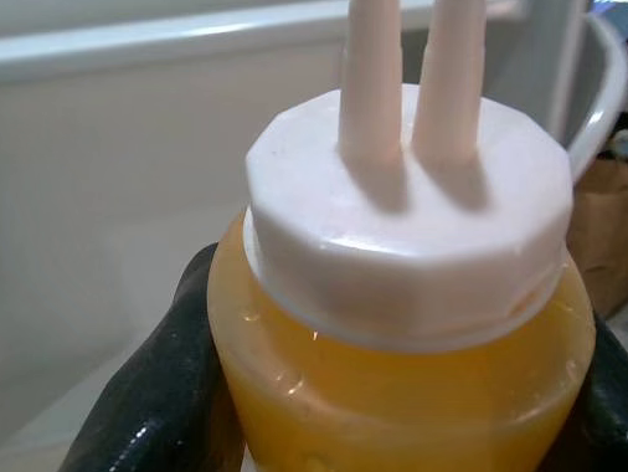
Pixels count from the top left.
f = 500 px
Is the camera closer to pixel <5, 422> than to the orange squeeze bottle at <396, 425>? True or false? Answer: false
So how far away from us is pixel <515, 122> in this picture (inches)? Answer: roughly 2.6 in
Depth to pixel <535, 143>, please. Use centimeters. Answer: roughly 6.3 cm
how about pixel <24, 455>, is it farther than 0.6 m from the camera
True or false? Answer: false
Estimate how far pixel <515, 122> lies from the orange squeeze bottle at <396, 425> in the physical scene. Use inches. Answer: roughly 1.6 in
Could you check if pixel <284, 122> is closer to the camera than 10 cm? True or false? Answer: true
